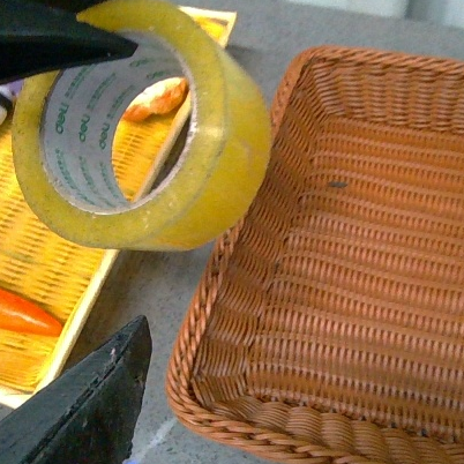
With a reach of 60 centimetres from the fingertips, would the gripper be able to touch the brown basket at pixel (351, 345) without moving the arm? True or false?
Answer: True.
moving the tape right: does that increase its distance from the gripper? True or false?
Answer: False.
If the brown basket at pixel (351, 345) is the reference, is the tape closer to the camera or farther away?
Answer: closer
